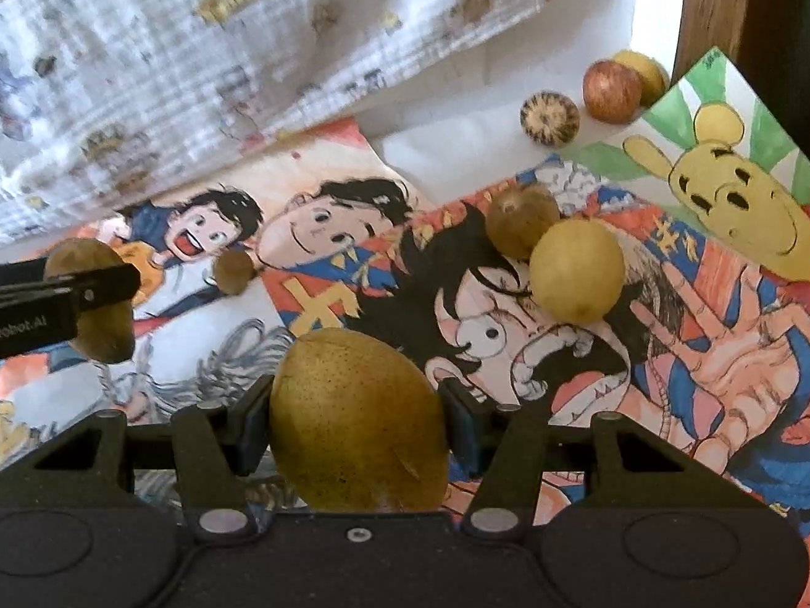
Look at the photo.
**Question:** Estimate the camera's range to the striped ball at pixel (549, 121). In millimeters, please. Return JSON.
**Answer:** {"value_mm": 347}

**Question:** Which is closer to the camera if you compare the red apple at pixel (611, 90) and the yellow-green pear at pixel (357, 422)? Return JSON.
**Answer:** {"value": "yellow-green pear"}

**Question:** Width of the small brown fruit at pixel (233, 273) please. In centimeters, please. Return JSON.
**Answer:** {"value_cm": 2.8}

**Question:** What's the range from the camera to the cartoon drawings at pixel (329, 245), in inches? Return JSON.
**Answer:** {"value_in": 12.4}

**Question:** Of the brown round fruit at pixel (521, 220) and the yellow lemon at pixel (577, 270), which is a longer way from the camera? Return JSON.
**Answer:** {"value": "brown round fruit"}

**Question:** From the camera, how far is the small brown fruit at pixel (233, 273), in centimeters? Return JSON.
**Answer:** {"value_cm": 28.4}

